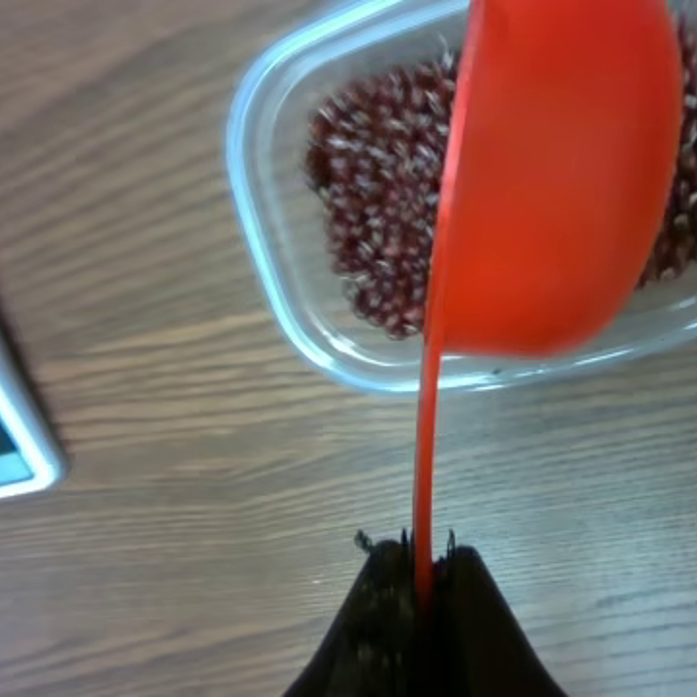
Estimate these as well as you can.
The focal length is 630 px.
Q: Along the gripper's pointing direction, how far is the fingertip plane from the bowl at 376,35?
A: 12.6 centimeters
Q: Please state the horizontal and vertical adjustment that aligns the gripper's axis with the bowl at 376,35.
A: left: 1.9 centimeters; up: 7.7 centimeters
